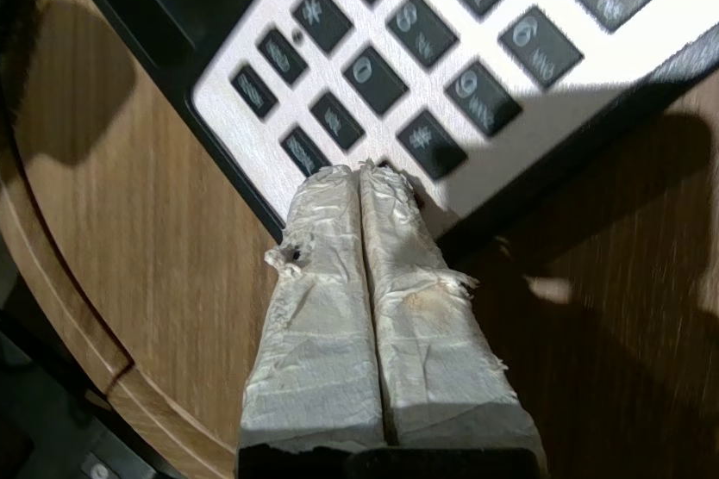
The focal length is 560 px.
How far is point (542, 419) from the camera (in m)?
0.162
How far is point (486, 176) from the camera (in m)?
0.123
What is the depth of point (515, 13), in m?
0.114
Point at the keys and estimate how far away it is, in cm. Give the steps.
Location: (375, 77)
Edges: (356, 59), (394, 102)
Span in pixels = sqrt((394 - 356)^2 + (102 - 59)^2) = 57 px
Real span ≈ 1.4 cm
Depth = focal length * real span / span in pixels = 560 * 1.4 / 57 = 13.8 cm
